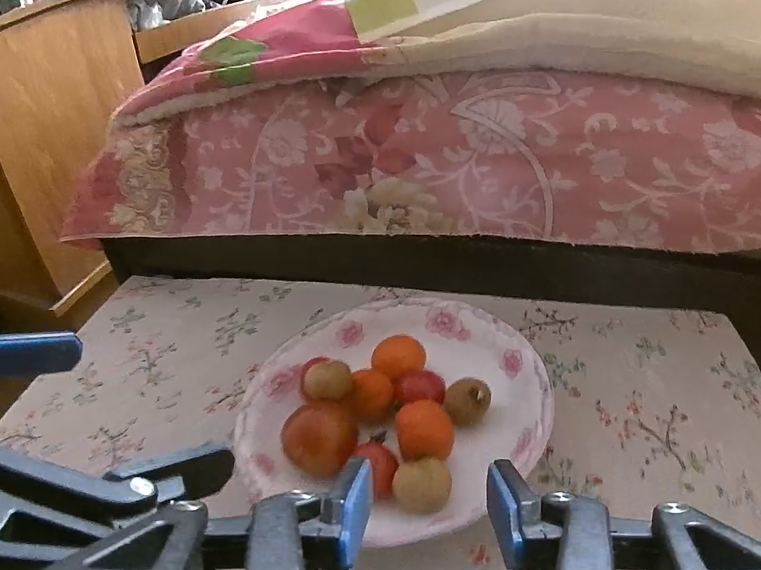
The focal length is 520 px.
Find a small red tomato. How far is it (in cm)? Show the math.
Position in the image: (389, 468)
Edges: (367, 442), (391, 490)
Span in the image = √((391 - 367)² + (490 - 442)²) = 54 px
Actual span ≈ 2.5 cm
Depth = focal length · actual span / span in the image = 520 · 2.5 / 54 = 24.1 cm
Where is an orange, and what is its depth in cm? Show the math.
Position in the image: (424, 431)
Edges: (396, 430), (454, 429)
Span in the image = √((454 - 396)² + (430 - 429)²) = 58 px
Actual span ≈ 2.7 cm
Depth = focal length · actual span / span in the image = 520 · 2.7 / 58 = 24.2 cm
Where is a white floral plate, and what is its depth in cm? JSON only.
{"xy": [463, 339], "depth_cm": 30.6}
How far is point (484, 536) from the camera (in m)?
0.231
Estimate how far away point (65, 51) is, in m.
0.548
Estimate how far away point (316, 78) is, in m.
0.315
